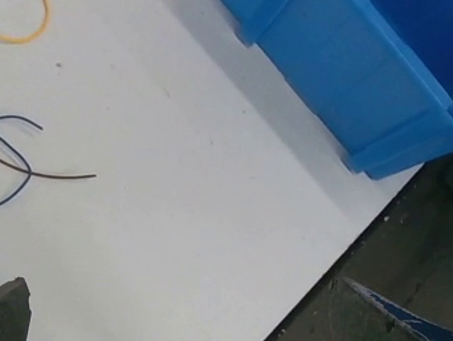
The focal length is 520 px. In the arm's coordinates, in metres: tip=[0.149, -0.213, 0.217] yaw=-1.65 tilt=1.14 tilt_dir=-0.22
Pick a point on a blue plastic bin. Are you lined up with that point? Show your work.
Blue plastic bin: pixel (404, 17)
Where the gripper would land if it went straight down: (91, 324)
Offset right in the image ≈ 0.264 m
Offset up in the image ≈ 0.266 m
Image right, in the arm's axes = (cos(yaw), sin(yaw)) = (cos(-1.65), sin(-1.65)) = (-0.079, -0.997)
Image up, in the arm's axes = (-sin(yaw), cos(yaw)) = (0.997, -0.079)
Move = offset right × image right + offset up × image up = 0.264 × (-0.079, -0.997) + 0.266 × (0.997, -0.079) = (0.244, -0.284) m
Target = tip + move = (0.149, -0.213) + (0.244, -0.284) = (0.393, -0.497) m
Length of the move = √(0.244² + (-0.284)²) = 0.374 m
Lined up (within 0.02 m)? 0.374 ≥ 0.02, so no
